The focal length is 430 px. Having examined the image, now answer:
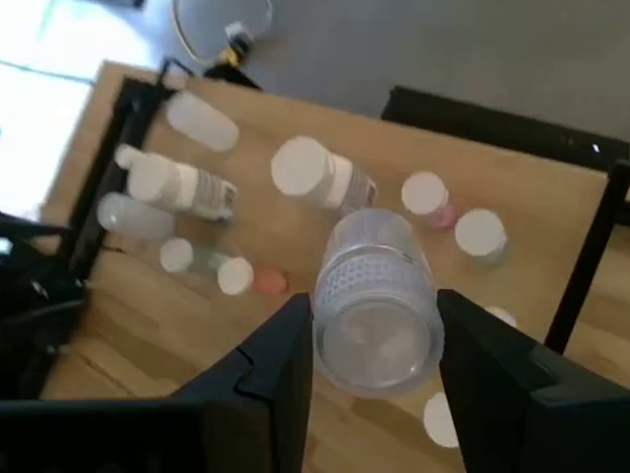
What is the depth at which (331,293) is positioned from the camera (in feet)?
0.32

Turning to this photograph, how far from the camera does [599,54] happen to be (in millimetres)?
1157

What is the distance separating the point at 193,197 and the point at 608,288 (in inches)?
14.83

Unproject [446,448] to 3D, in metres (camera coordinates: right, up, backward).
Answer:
(0.130, -0.209, -0.410)

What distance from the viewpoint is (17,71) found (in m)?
2.51

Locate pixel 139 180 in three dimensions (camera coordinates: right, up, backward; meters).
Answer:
(-0.135, 0.043, -0.333)

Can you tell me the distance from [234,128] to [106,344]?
42.0 cm

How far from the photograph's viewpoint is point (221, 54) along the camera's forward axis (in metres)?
1.81

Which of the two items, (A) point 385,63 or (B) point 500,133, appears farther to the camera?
(A) point 385,63

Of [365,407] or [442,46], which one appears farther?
[442,46]

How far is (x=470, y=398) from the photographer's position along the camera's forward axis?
0.256 feet

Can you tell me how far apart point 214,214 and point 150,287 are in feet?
1.01

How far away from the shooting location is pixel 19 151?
7.645ft

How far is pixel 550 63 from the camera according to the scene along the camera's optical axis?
47.71 inches

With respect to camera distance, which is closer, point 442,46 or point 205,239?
point 205,239

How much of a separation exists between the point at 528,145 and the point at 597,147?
11.4 cm

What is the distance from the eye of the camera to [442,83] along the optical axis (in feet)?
4.43

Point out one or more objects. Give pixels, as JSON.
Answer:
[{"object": "clear bottle", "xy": [369, 296]}]
